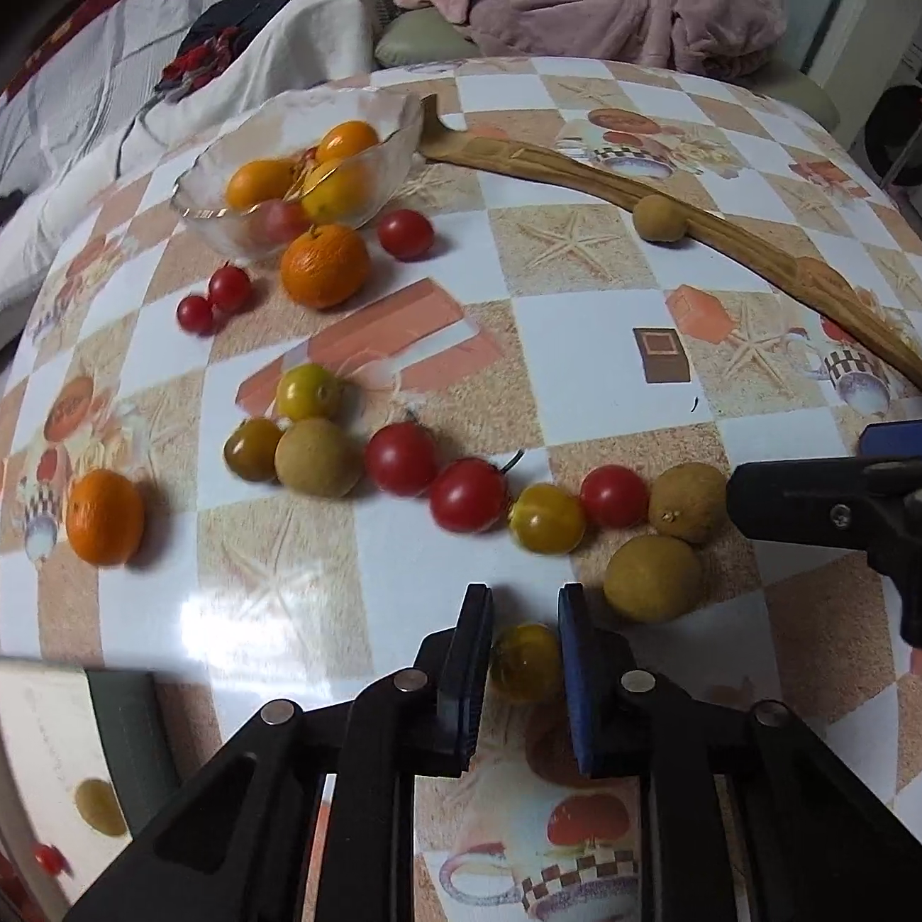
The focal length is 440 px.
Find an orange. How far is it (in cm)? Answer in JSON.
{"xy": [326, 264], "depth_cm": 13.6}
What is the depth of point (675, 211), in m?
0.16
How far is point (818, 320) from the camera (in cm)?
17.7
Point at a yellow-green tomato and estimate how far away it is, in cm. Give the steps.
Position in the image: (547, 516)
Edges: (515, 502), (581, 540)
Apparent span = √((581 - 515)² + (540 - 502)²) = 76 px
Actual span ≈ 2.2 cm
Distance from the camera = focal length · actual span / apparent span = 440 · 2.2 / 76 = 12.7 cm
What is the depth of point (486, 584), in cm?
13.1
